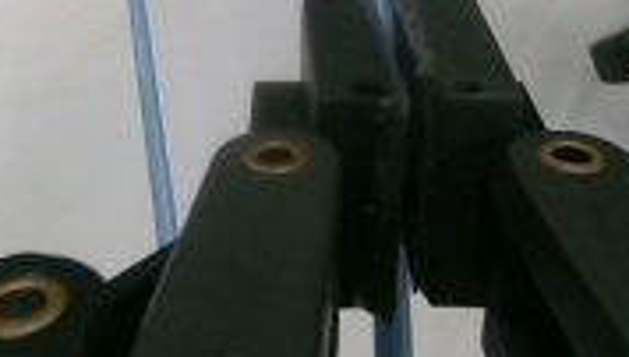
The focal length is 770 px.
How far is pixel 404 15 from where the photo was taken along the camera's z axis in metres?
0.106

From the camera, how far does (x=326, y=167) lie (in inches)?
3.14

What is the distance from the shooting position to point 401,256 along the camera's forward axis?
9.7 cm

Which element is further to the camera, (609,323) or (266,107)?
(266,107)

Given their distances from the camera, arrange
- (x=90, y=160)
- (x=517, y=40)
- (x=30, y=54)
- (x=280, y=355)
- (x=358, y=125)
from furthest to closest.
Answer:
(x=517, y=40) > (x=30, y=54) > (x=90, y=160) > (x=358, y=125) > (x=280, y=355)

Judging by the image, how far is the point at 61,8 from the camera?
380mm

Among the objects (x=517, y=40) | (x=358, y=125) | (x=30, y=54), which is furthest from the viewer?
(x=517, y=40)

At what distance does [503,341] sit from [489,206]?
1.5 centimetres

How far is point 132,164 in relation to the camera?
1.101 feet

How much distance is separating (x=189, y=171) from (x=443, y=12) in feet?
0.807

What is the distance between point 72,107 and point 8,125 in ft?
0.091

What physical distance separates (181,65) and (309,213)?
31.1cm

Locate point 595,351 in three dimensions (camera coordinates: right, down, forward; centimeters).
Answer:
(2.3, 1.4, 6.3)

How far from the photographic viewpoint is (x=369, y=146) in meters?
0.088

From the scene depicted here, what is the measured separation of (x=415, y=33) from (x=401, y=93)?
1.6 cm

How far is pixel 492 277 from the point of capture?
88 millimetres

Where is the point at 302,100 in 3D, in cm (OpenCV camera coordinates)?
(-0.2, -1.0, 9.7)

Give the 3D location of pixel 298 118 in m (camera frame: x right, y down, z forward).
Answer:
(-0.002, -0.008, 0.096)

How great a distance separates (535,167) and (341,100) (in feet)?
0.074

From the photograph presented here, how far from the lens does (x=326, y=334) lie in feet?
0.202

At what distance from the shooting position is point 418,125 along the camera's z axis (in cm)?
9.0

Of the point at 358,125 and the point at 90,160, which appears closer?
the point at 358,125

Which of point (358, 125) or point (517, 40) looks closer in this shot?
point (358, 125)
